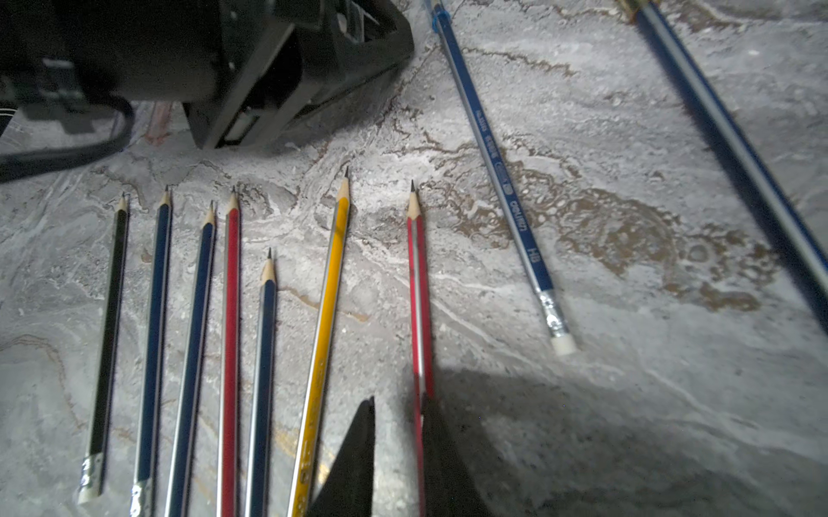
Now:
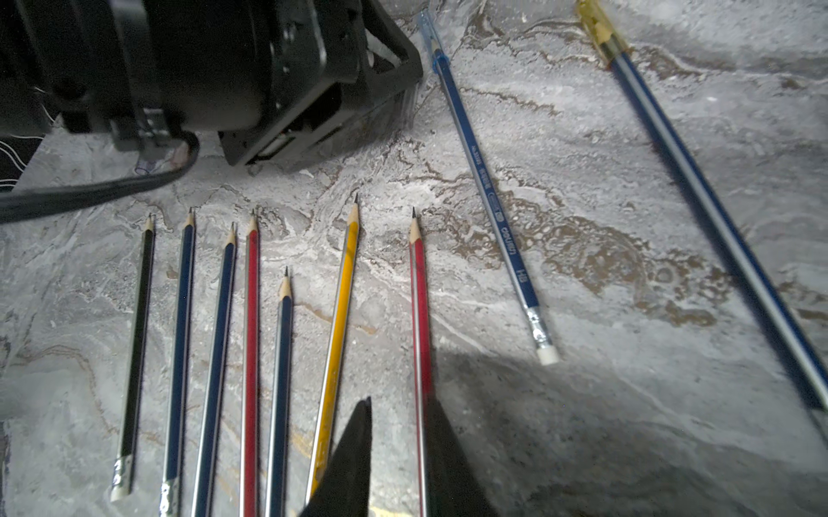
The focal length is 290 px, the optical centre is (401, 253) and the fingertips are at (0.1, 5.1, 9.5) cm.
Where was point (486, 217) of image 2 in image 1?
[492, 191]
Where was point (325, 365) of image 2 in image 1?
[312, 355]
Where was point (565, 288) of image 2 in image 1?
[582, 268]
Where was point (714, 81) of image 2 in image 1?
[757, 32]
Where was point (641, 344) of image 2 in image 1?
[671, 332]
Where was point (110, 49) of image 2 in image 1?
out of view
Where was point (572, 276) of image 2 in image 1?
[591, 255]
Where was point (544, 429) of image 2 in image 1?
[558, 428]
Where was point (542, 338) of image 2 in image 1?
[557, 325]
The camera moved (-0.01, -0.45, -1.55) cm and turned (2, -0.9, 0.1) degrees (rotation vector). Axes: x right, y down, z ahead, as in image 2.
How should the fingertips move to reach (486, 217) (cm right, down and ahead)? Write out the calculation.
Match in image 1: (492, 191)
Lens distortion: small
Corrected for the turn = (492, 191) rotated by (-2, 0.9, -0.1) degrees = (496, 201)
Parallax in y = 201 - 217 = -16 px
Pixels from centre = 201 - 253 = -52 px
Depth = (focal length · move down - pixels from centre · move ahead) / parallax = (290 · (-0.45) - (-52) · (-1.55)) / (-16) = (-130.5 - 80.6) / (-16) = -211.1 / (-16) = 13.2 cm
Right of the camera = (x - centre x) · depth / focal length = (486 - 401) · 13.2 / 290 = 3.9 cm
Down from the camera = (y - centre y) · depth / focal length = (217 - 253) · 13.2 / 290 = -1.6 cm
Offset = (right, down, depth) - fingertips = (3.9, -1.6, 13.2) - (0.1, 5.1, 9.5) = (3.8, -6.7, 3.7) cm
If I closed now, would that point be between the fingertips? no
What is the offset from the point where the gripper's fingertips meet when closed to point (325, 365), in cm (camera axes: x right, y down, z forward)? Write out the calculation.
Match in image 1: (312, 355)
Lens distortion: small
Corrected for the turn = (312, 355) rotated by (-2, 0.9, -0.1) degrees = (316, 366)
Parallax in x = 316 - 325 = -9 px, too small to triangulate
Estimated depth ≈ 14.0 cm
Right of the camera ≈ -3.6 cm
Down from the camera ≈ 5.0 cm
Offset = (right, down, depth) - fingertips = (-3.6, 5.0, 14.0) - (0.1, 5.1, 9.5) = (-3.7, -0.1, 4.5) cm
If I closed now, would that point be between the fingertips? no
